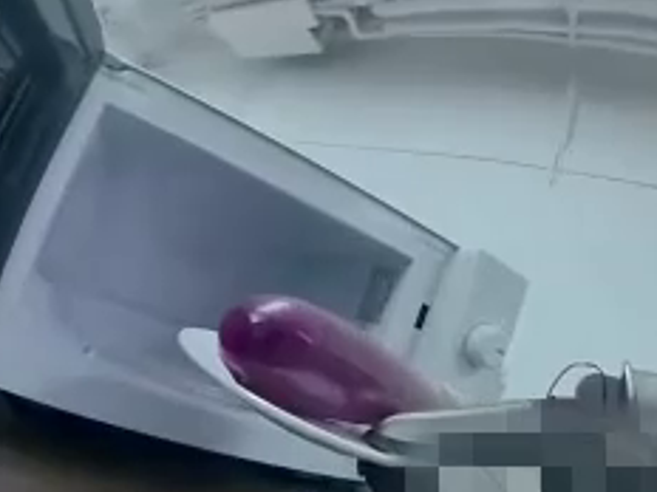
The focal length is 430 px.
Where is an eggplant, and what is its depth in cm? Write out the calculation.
Location: (304, 357)
Opposite edges: (308, 420), (356, 324)
Size in pixels = sqrt((356 - 308)^2 + (420 - 324)^2) = 107 px
True size: about 4.8 cm
Depth = focal length * true size / size in pixels = 430 * 4.8 / 107 = 19.3 cm
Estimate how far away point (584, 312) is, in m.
1.838
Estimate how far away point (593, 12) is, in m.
1.708
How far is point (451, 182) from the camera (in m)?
2.361
